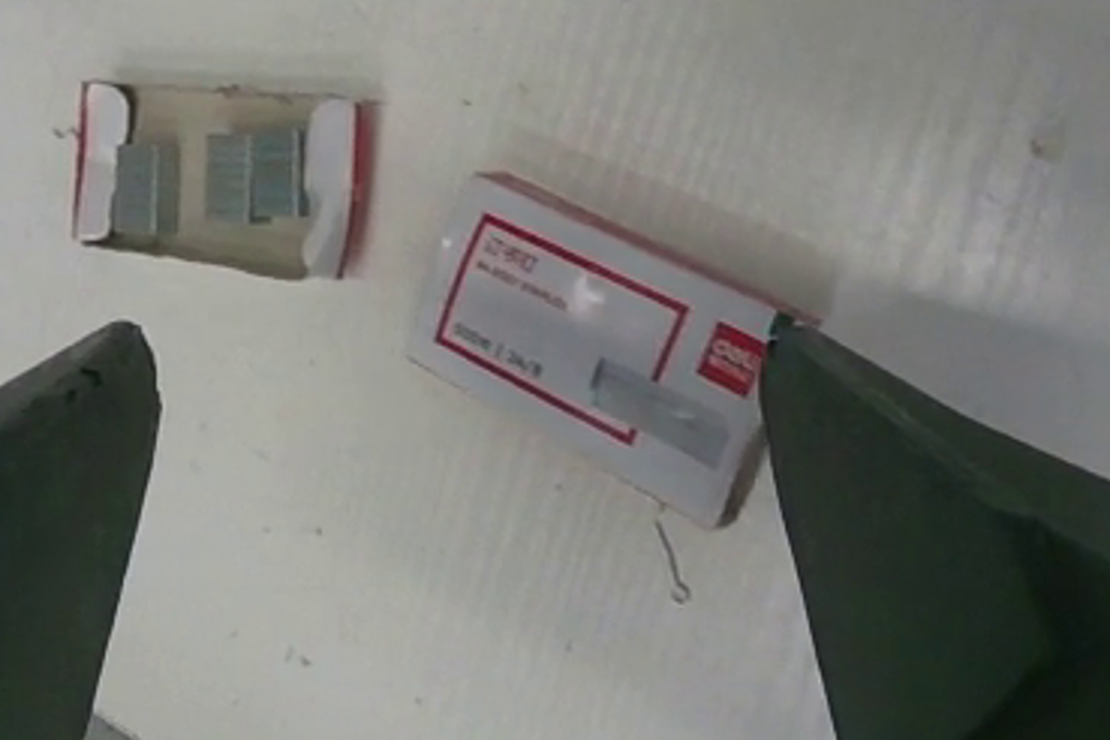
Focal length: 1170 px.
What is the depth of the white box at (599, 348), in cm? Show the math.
True span ≈ 3.8 cm
Edge pixels: (557, 434), (651, 245)
Span in the image = sqrt((651 - 557)^2 + (434 - 245)^2) = 211 px
Depth = focal length * true span / span in the image = 1170 * 3.8 / 211 = 21.1 cm
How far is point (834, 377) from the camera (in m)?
0.123
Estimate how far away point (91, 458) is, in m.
0.123
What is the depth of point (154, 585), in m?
0.274
